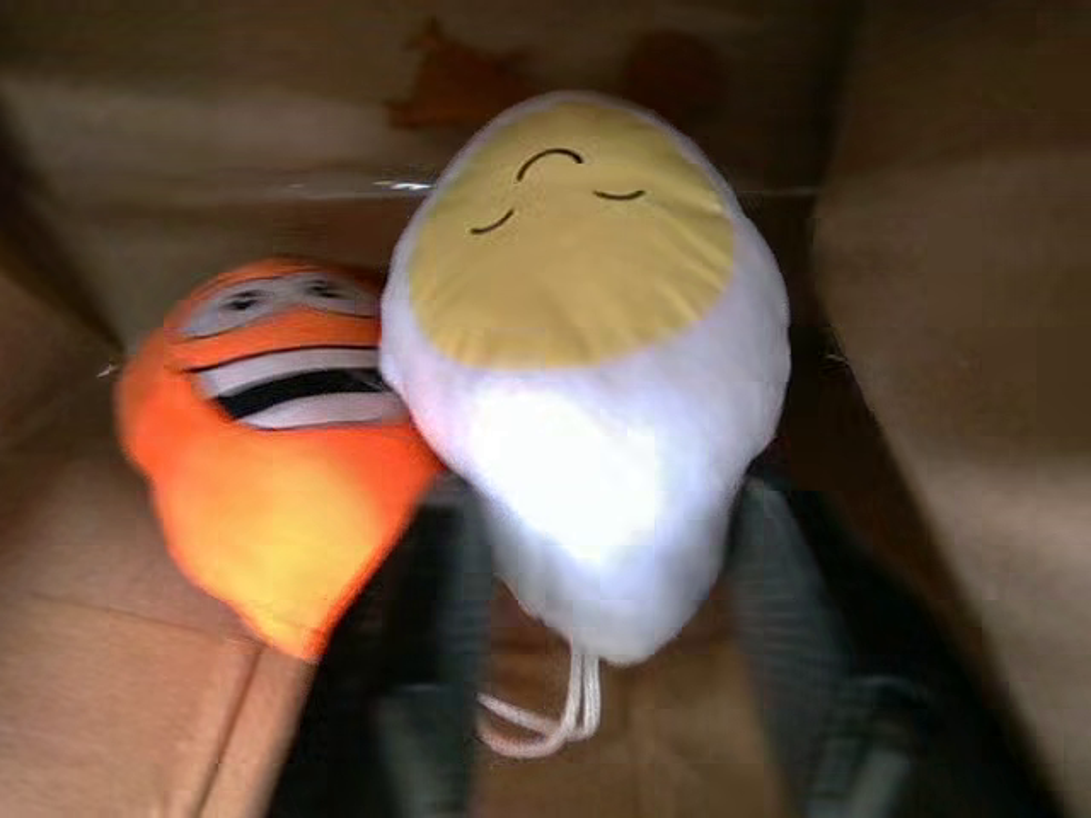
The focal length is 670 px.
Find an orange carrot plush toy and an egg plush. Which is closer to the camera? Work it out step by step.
Orange carrot plush toy: pixel (285, 464), depth ~ 12.9 cm
Egg plush: pixel (585, 305), depth ~ 8.5 cm
Compare the depths: 8.5 < 12.9
Closer to the camera: egg plush
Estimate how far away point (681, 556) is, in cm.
8.4
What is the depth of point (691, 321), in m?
0.09
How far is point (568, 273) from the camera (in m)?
0.09
